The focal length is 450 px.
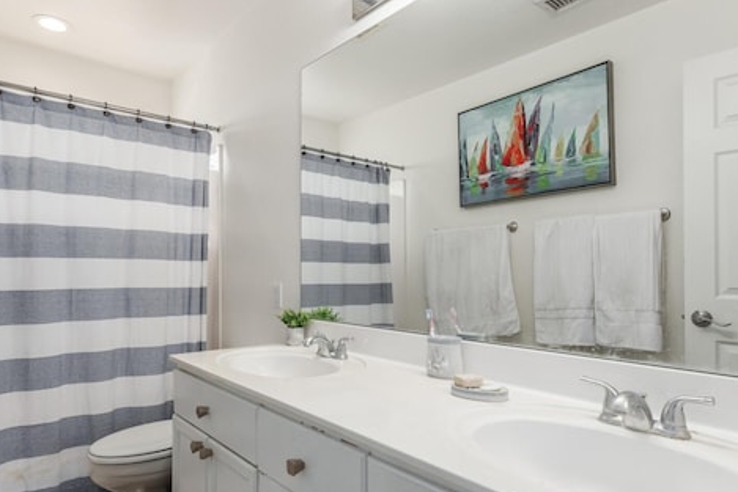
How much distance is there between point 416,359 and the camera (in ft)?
4.84

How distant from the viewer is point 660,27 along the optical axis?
1035mm

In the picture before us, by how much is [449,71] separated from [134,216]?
5.43 ft

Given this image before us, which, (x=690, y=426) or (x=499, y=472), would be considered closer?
(x=499, y=472)

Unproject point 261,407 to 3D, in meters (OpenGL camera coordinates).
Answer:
(-0.28, -0.42, -1.13)

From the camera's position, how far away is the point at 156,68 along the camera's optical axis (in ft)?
9.39

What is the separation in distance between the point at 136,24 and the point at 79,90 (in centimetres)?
65

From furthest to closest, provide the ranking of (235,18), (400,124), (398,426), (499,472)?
(235,18), (400,124), (398,426), (499,472)

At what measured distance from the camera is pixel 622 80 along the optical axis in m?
1.10

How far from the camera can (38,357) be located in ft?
6.22

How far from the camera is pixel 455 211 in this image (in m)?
1.42

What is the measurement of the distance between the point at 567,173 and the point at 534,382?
53 centimetres

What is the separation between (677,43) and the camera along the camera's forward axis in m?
1.01

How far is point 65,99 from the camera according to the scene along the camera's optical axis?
206 centimetres

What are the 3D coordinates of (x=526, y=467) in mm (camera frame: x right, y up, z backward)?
(313, -447, -902)

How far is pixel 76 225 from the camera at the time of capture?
6.70 feet

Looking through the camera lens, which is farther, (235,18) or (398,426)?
(235,18)

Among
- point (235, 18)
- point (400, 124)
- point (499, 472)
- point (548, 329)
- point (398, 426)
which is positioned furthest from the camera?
point (235, 18)

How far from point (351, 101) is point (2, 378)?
1.86m

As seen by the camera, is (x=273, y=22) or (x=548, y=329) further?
(x=273, y=22)

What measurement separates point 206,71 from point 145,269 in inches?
49.0

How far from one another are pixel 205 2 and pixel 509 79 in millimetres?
1645

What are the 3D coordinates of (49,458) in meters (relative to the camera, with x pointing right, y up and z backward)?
(-1.44, -0.96, -1.90)
